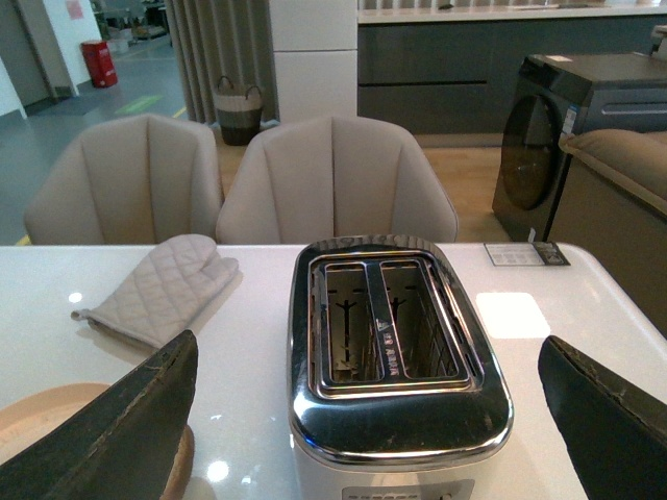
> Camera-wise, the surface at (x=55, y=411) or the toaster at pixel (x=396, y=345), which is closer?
toaster at pixel (x=396, y=345)
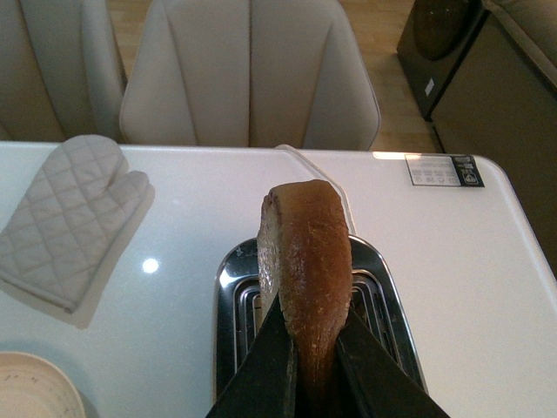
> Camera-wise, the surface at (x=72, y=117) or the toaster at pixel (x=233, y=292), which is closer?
toaster at pixel (x=233, y=292)
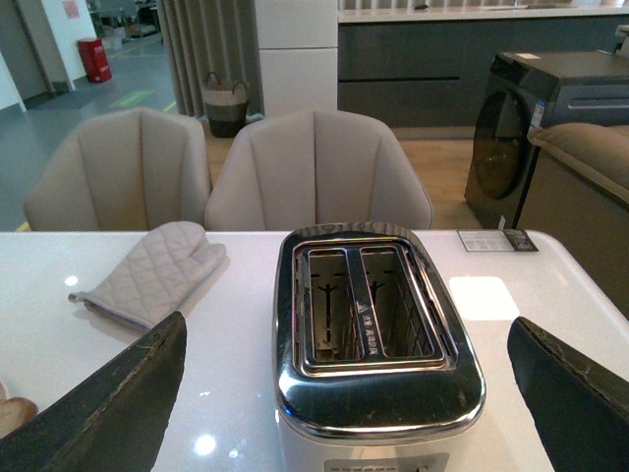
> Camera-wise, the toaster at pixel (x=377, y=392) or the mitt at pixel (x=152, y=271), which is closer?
toaster
